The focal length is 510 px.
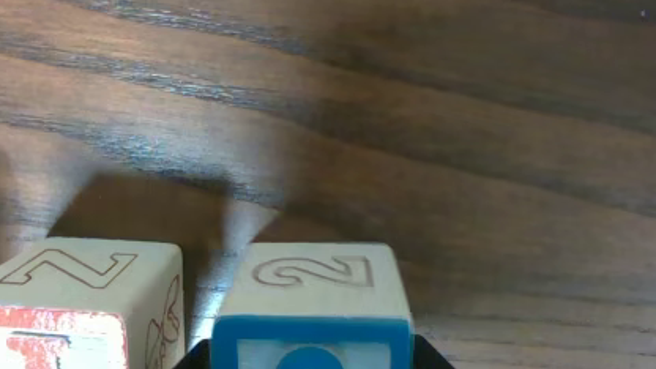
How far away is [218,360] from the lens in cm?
7.9

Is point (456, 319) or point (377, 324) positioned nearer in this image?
point (377, 324)

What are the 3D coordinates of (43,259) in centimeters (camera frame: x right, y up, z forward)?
(-5.2, -1.4, 9.0)

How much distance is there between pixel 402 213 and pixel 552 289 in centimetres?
3.4

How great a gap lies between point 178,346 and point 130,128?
4.4cm

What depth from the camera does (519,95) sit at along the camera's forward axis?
96 millimetres

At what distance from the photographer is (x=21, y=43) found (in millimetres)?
94

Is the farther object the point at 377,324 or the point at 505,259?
the point at 505,259

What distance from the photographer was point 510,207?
10.0 centimetres

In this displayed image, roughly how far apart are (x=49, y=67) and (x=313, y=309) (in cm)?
6.7

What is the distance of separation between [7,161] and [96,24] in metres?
0.034

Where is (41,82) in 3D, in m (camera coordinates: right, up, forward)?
(-0.055, 0.020, 0.096)

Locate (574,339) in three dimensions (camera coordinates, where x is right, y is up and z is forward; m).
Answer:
(0.051, -0.032, 0.107)

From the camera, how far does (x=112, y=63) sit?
0.311 feet

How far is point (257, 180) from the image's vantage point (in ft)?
0.327

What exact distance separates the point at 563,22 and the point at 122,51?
8.0 centimetres

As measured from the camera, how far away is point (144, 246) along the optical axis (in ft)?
0.326

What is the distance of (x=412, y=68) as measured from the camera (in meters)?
0.095

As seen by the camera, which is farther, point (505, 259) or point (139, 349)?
point (505, 259)

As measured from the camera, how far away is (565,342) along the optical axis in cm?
10.7

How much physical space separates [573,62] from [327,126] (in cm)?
4.6
